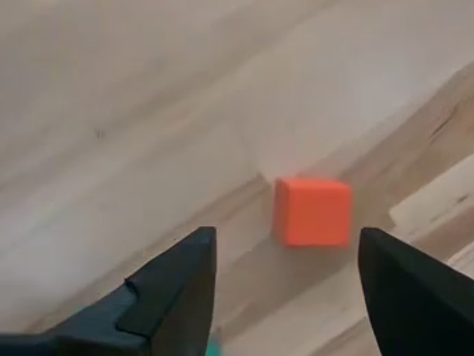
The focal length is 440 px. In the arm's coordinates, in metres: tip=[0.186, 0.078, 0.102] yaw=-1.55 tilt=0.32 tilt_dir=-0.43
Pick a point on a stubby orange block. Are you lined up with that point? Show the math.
Stubby orange block: pixel (311, 212)
Spot straight below the gripper: (242, 197)
Gap right in the picture ≈ 0.028 m
Gap up in the picture ≈ -0.005 m
Picture right, in the arm's axes = (cos(yaw), sin(yaw)) = (cos(-1.55), sin(-1.55)) = (0.021, -1.000)
Picture up, in the arm's axes = (-sin(yaw), cos(yaw)) = (1.000, 0.021)
Move = gap right * picture right + gap up * picture up = 0.028 * (0.021, -1.000) + (-0.005) * (1.000, 0.021) = (-0.004, -0.028) m
New position = tip + move = (0.186, 0.078) + (-0.004, -0.028) = (0.182, 0.050) m
Length of the move = sqrt((-0.004)^2 + (-0.028)^2) = 0.028 m
Lined up (within 0.02 m)? 0.028 >= 0.02, so no
